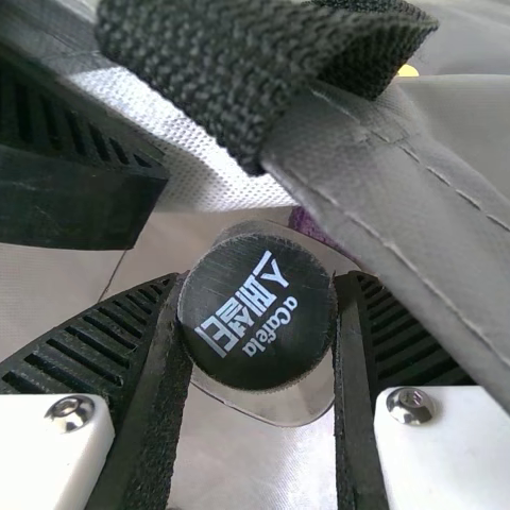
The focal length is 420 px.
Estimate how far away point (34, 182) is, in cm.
7.2
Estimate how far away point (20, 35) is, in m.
0.081
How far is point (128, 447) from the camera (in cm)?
6.5
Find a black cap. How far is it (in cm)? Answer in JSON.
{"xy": [256, 308], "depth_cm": 9.6}
